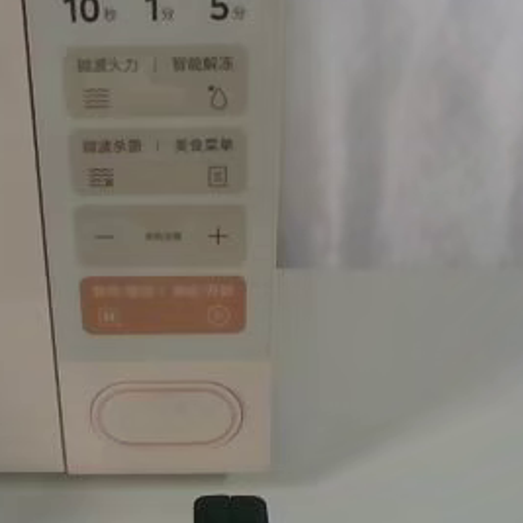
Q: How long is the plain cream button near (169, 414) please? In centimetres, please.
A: 5.7 cm or so.
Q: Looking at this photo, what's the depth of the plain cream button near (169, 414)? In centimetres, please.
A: 29.0 cm, roughly.
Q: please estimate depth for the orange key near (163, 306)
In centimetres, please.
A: Its depth is about 27.2 cm.
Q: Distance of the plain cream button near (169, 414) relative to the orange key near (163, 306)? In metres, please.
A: 0.045 m
